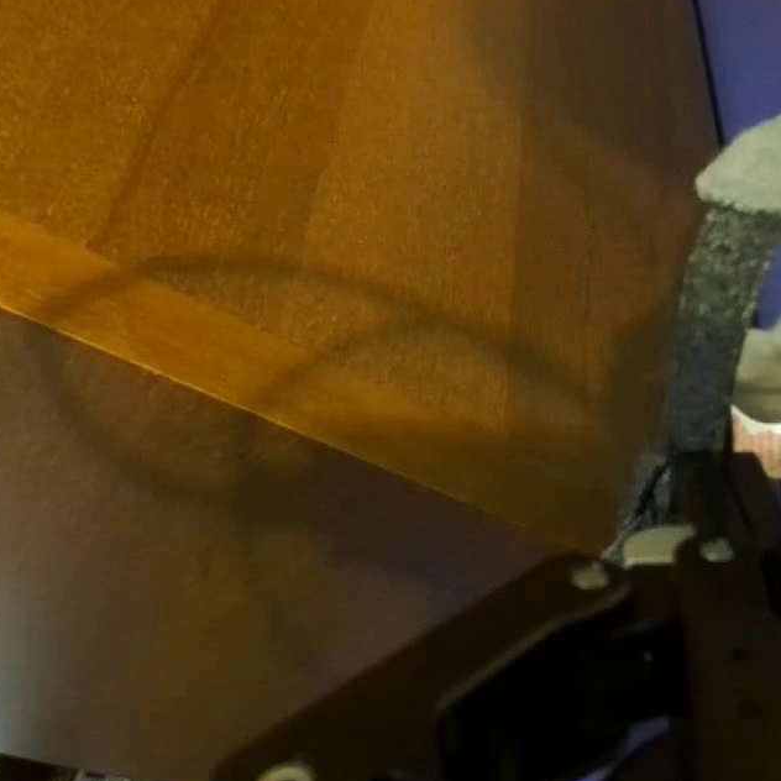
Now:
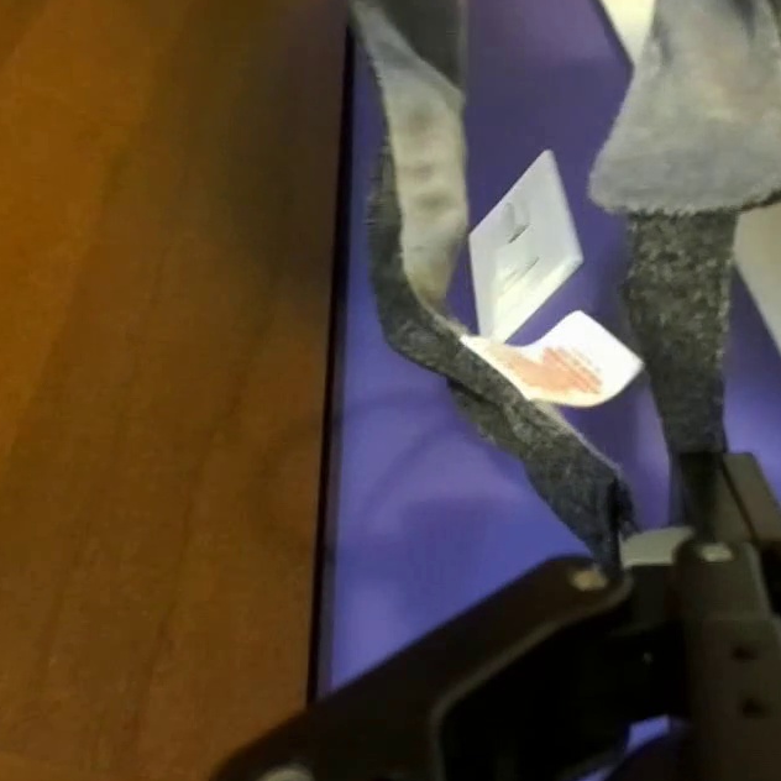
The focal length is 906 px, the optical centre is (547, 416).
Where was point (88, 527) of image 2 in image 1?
[587, 287]
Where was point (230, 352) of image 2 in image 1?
[649, 143]
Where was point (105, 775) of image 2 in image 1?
hidden
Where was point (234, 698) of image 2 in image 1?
hidden
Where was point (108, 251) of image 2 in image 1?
[539, 29]
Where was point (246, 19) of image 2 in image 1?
out of view
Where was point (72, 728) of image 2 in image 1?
[620, 470]
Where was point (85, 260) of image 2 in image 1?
[525, 34]
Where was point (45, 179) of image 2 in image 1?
out of view
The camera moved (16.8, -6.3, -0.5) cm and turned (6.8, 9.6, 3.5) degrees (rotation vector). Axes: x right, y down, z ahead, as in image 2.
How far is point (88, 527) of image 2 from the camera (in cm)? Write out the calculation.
Same point in image 1: (587, 287)
Lens distortion: small
Without the rotation = (587, 287) rotated by (-6.8, -9.6, -3.5) degrees = (430, 397)
Parallax in x = 430 − 88 = 342 px
Pixels from centre = 430 − 547 = -117 px
Depth = (focal length × move right − pixels from centre × move ahead) / parallax = (906 × 16.8 − (-117) × (-0.5)) / 342 = (15220.8 − 58.5) / 342 = 15162.3 / 342 = 44.3 cm
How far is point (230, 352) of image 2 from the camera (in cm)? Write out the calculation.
Same point in image 1: (649, 143)
Lens distortion: small
Without the rotation = (649, 143) rotated by (-6.8, -9.6, -3.5) degrees = (483, 257)
Parallax in x = 483 − 230 = 253 px
Pixels from centre = 483 − 547 = -64 px
Depth = (focal length × move right − pixels from centre × move ahead) / parallax = (906 × 16.8 − (-64) × (-0.5)) / 253 = (15220.8 − 32) / 253 = 15188.8 / 253 = 60.0 cm
